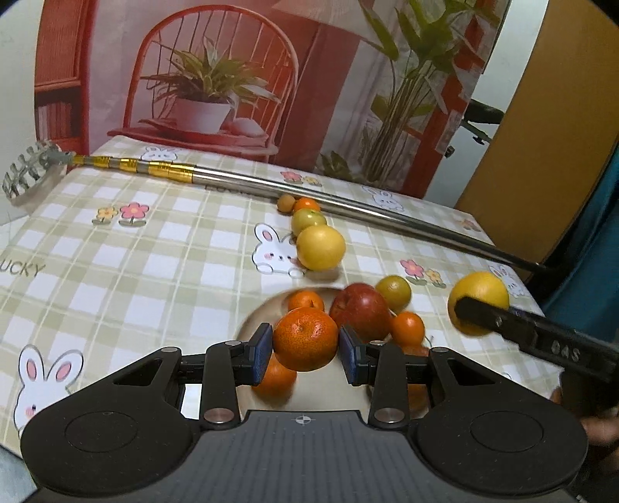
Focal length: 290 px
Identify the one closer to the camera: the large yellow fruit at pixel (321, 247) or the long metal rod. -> the large yellow fruit
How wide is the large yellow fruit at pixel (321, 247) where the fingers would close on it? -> 6 cm
